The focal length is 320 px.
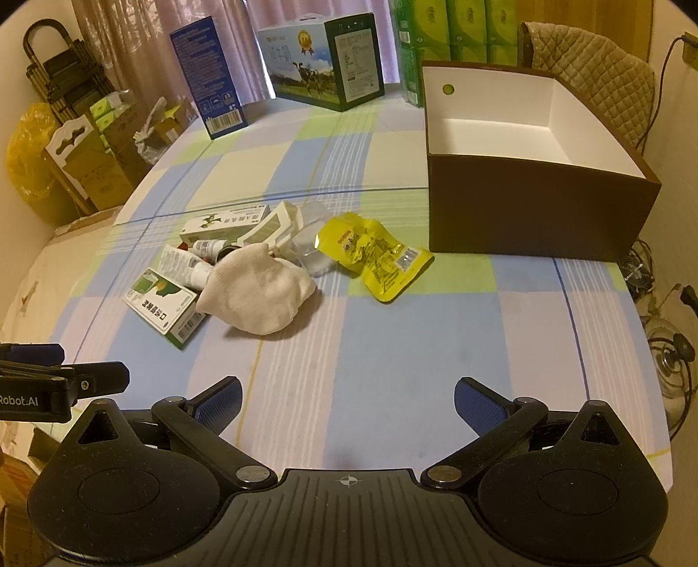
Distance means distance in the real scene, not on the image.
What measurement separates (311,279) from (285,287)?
0.037 metres

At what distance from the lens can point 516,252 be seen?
12.30 inches

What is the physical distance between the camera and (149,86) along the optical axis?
1.310 meters

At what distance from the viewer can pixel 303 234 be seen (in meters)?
0.335

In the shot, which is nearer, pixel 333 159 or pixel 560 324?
pixel 560 324

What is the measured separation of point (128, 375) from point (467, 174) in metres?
0.291

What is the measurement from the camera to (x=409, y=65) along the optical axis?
0.492 meters

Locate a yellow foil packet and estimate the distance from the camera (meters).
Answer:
(374,252), 0.324 meters

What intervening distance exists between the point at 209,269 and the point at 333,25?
1.638ft

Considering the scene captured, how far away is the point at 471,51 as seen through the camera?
461 mm

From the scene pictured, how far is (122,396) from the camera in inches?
11.38

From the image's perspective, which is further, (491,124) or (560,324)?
(491,124)

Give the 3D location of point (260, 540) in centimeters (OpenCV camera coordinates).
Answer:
(-1.4, 3.7, 4.0)

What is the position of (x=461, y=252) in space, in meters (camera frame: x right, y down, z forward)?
(0.119, -0.053, 0.329)

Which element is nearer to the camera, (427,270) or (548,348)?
(548,348)

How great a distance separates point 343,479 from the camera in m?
0.056

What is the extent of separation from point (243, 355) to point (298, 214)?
15.4cm

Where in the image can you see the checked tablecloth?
[393,349]

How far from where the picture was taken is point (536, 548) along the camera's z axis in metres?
0.034

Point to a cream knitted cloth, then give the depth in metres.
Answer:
[257, 292], 0.277 metres
